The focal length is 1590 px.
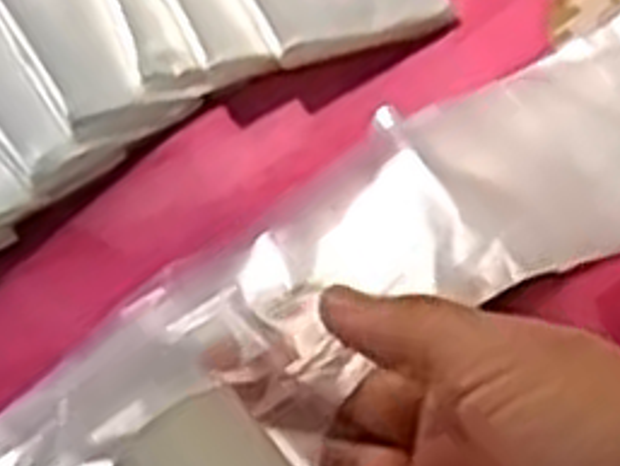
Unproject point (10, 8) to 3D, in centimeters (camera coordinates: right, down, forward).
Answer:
(-9.4, -7.0, 49.5)

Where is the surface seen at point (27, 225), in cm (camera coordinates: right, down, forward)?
(-8.3, -0.2, 46.3)

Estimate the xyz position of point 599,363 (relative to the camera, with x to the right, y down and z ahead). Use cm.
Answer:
(6.4, 2.9, 35.6)

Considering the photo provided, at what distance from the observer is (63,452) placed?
0.42m

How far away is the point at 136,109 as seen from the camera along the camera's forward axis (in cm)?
47.7

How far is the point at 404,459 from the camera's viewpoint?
0.40 meters

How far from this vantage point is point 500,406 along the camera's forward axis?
35.4cm

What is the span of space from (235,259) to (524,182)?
3.28 inches

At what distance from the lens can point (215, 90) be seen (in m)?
0.48

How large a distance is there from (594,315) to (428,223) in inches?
2.22

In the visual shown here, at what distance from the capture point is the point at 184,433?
1.248ft

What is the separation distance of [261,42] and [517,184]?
0.09 m

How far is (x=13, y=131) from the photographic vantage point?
1.533 ft

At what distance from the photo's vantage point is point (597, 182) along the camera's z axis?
0.45 meters

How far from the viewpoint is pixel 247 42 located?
482mm
